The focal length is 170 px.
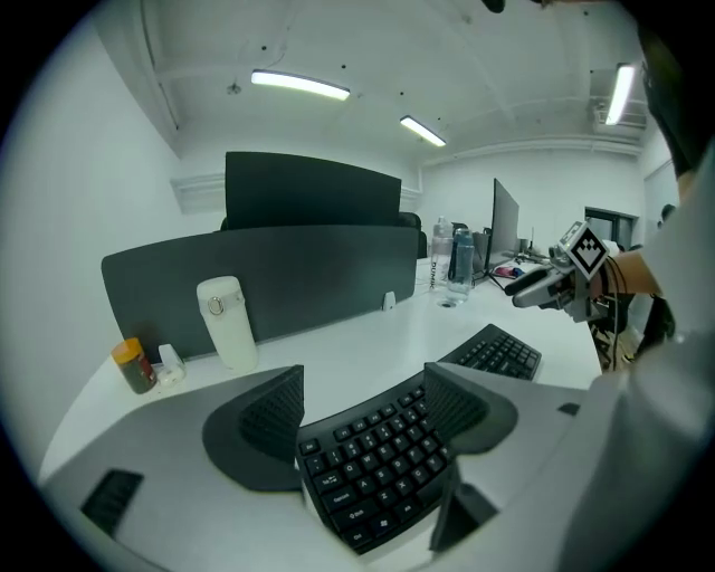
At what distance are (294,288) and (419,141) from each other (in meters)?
4.570

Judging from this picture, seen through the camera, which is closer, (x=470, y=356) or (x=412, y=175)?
(x=470, y=356)

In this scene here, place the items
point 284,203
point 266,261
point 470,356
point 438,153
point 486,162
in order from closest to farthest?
point 470,356 < point 266,261 < point 284,203 < point 486,162 < point 438,153

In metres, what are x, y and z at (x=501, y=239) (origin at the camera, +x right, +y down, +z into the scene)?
(0.645, -0.202, 0.612)

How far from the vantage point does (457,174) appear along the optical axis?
3155 millimetres

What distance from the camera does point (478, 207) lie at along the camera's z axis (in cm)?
298.1

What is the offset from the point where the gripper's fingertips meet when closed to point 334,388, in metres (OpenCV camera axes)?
(-0.047, 0.114, 0.131)

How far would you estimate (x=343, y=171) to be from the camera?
47.4 centimetres

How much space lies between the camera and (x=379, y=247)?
1.454ft

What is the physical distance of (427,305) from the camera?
0.538m

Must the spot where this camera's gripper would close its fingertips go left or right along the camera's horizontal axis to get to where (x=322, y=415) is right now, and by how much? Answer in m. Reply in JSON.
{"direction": "left", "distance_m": 0.059}

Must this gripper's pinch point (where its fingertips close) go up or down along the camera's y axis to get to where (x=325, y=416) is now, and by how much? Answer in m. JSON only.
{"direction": "down", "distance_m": 0.129}

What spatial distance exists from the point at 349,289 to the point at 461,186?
427.1 centimetres

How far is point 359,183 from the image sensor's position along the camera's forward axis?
51.9 centimetres

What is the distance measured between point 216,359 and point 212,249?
0.740 feet

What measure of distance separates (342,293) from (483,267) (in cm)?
90.8

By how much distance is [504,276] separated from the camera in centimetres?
82.7

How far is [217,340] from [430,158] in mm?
5116

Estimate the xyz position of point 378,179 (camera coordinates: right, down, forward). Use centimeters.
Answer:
(7.1, -38.7, 55.6)

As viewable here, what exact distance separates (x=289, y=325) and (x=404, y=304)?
0.369 meters

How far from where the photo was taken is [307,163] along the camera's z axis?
0.406m

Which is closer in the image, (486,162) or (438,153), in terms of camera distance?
(486,162)

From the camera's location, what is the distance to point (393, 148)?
10.975 ft

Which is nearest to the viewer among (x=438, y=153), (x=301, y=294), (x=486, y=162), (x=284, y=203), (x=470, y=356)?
(x=470, y=356)

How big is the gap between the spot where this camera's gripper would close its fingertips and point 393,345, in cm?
25.8

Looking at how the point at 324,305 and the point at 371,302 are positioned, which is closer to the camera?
the point at 324,305

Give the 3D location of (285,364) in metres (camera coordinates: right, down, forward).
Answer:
(-0.141, 0.155, 0.286)
